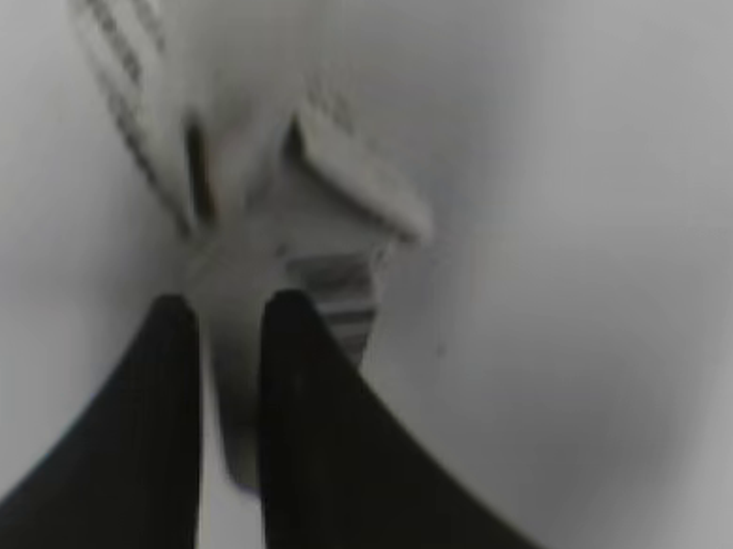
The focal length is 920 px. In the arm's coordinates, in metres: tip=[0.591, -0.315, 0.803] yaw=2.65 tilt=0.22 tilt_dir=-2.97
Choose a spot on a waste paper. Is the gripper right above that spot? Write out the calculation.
Waste paper: pixel (220, 44)
Where the gripper would land: (223, 341)
Error right in the picture ~ -0.001 m
Error up in the picture ~ 0.042 m
Picture right, in the arm's axes = (cos(yaw), sin(yaw)) = (cos(2.65), sin(2.65)) = (-0.882, 0.472)
Picture up, in the arm's axes = (-sin(yaw), cos(yaw)) = (-0.472, -0.882)
Move = error right * picture right + error up * picture up = -0.001 * (-0.882, 0.472) + 0.042 * (-0.472, -0.882) = (-0.019, -0.038) m
Goal = tip + move = (0.591, -0.315) + (-0.019, -0.038) = (0.572, -0.353) m
Distance to move = sqrt((-0.019)**2 + (-0.038)**2) = 0.042 m
Lined up (within 0.02 m)? 0.042 >= 0.02, so no
